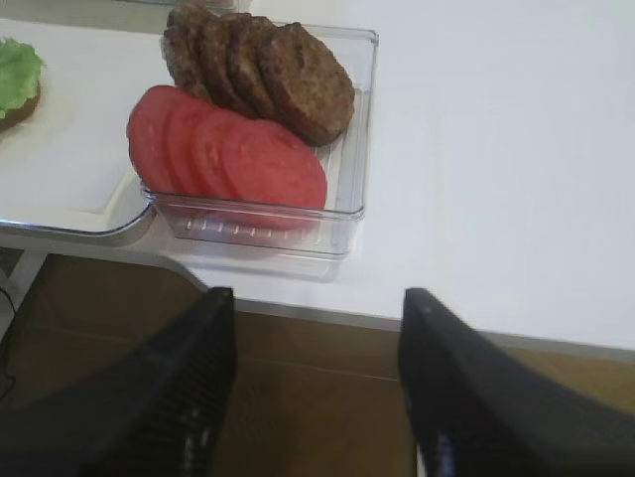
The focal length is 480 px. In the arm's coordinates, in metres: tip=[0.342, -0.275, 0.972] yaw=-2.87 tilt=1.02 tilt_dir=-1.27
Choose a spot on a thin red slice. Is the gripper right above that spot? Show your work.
Thin red slice: pixel (149, 116)
Going straight down, the gripper lands at: (329, 454)
Gap right in the picture ≈ -0.105 m
Gap up in the picture ≈ 0.171 m
Picture right, in the arm's axes = (cos(yaw), sin(yaw)) = (cos(-2.87), sin(-2.87)) = (-0.963, -0.268)
Picture up, in the arm's axes = (-sin(yaw), cos(yaw)) = (0.268, -0.963)
Move = gap right × picture right + gap up × picture up = -0.105 × (-0.963, -0.268) + 0.171 × (0.268, -0.963) = (0.147, -0.137) m
Target = tip + move = (0.342, -0.275) + (0.147, -0.137) = (0.489, -0.412) m
Length of the move = √(0.147² + (-0.137)²) = 0.201 m
Lined up (within 0.02 m)? 0.201 ≥ 0.02, so no
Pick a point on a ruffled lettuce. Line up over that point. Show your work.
Ruffled lettuce: pixel (21, 65)
Going straight down, the gripper lands at: (329, 454)
Gap right in the picture ≈ -0.241 m
Gap up in the picture ≈ 0.277 m
Picture right, in the arm's axes = (cos(yaw), sin(yaw)) = (cos(-2.87), sin(-2.87)) = (-0.963, -0.268)
Picture up, in the arm's axes = (-sin(yaw), cos(yaw)) = (0.268, -0.963)
Move = gap right × picture right + gap up × picture up = -0.241 × (-0.963, -0.268) + 0.277 × (0.268, -0.963) = (0.306, -0.202) m
Target = tip + move = (0.342, -0.275) + (0.306, -0.202) = (0.648, -0.477) m
Length of the move = √(0.306² + (-0.202)²) = 0.367 m
Lined up to begin with (within 0.02 m)? 0.367 ≥ 0.02, so no
